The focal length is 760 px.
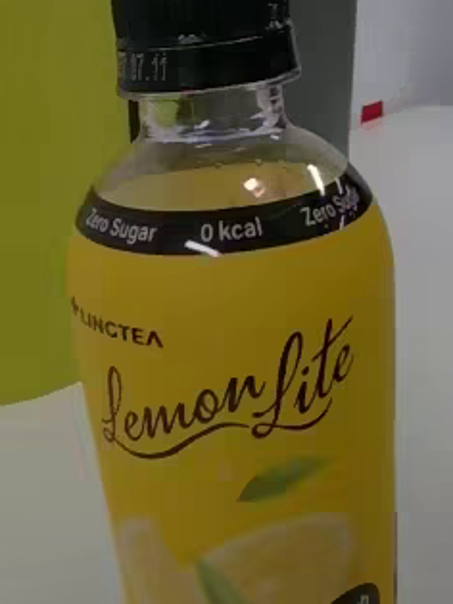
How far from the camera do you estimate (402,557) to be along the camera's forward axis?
10.86 inches

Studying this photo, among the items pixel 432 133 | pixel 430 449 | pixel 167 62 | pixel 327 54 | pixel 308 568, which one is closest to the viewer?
pixel 167 62

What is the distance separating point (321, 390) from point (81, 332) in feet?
0.143

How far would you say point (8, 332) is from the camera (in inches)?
14.67

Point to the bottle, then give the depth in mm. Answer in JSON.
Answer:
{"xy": [233, 422], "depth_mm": 127}

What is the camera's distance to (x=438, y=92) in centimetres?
91.5

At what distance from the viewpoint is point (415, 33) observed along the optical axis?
0.852 m

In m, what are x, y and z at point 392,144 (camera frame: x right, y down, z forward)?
(0.166, -0.159, 0.759)

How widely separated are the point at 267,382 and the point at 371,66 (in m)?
0.751

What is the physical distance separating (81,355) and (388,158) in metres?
0.624

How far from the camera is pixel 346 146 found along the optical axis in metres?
0.526

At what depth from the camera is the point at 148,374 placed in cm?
12.6

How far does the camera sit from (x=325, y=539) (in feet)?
0.464

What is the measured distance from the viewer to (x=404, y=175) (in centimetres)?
66.6

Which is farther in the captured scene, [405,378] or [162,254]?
[405,378]

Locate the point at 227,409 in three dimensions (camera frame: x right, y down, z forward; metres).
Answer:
(0.000, 0.018, 0.126)

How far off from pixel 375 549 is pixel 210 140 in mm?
86

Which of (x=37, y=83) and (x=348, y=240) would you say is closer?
(x=348, y=240)
